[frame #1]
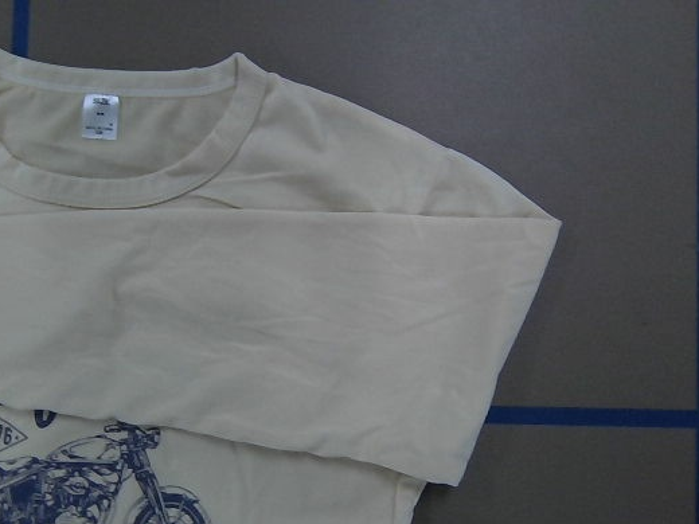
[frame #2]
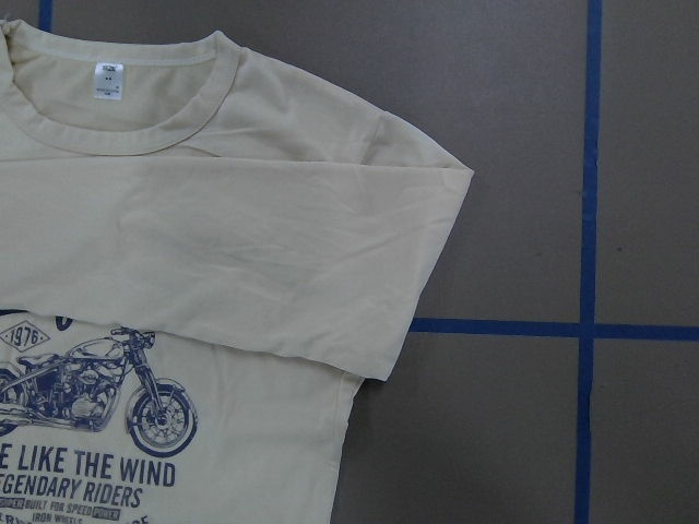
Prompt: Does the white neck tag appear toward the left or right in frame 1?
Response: Left

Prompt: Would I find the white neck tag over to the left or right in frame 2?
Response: Left

